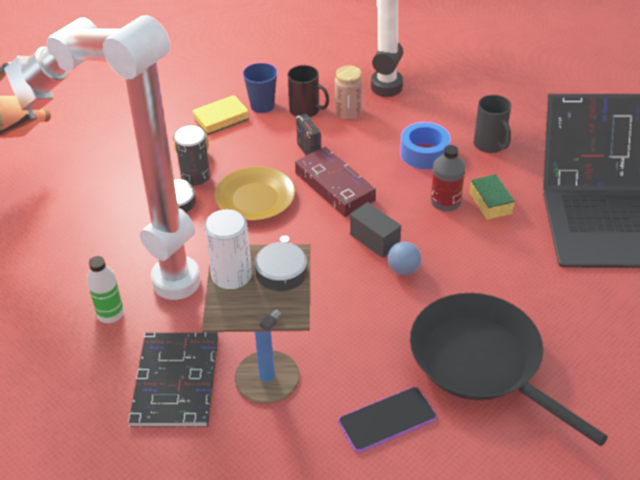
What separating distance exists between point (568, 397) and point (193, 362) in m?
0.68

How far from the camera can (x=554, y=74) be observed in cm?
234.1

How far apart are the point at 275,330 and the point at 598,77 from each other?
1.29 metres

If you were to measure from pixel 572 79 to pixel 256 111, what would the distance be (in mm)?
792

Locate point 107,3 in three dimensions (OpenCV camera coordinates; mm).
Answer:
(-597, -665, 2620)

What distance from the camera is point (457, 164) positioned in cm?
192.2

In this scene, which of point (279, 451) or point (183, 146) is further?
point (183, 146)

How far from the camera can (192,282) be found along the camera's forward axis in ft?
5.96

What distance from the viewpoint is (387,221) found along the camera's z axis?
1889 millimetres

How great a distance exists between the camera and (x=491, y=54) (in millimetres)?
2409

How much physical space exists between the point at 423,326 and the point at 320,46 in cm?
99.5

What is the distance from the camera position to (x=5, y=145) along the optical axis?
2179mm

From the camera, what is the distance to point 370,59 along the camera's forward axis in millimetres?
2402

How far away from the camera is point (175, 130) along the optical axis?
7.243 feet

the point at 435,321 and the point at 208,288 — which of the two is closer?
the point at 208,288

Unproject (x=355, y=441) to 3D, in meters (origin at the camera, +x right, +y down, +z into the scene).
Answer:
(0.060, 0.342, 1.583)

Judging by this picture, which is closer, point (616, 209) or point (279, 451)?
point (279, 451)
